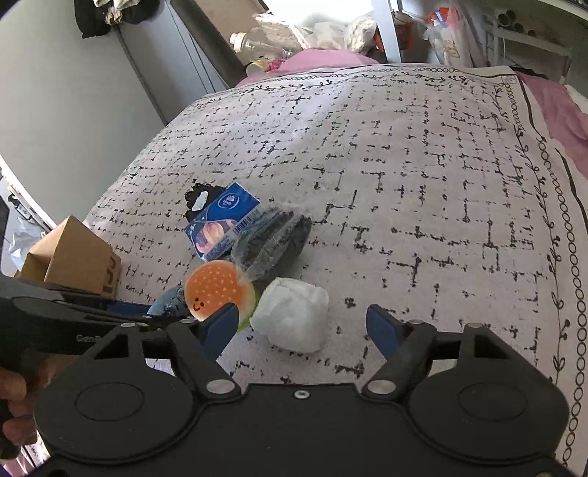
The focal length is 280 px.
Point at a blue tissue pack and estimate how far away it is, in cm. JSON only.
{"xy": [213, 232], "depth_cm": 23.2}
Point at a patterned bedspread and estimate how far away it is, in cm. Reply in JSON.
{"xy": [433, 182], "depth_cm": 22.3}
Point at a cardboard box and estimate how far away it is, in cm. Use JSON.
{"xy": [72, 257], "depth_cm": 21.6}
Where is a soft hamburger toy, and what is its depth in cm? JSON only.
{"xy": [217, 284], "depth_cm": 18.6}
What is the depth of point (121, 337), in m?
0.072
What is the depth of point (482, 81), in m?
0.327
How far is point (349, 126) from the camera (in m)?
0.319
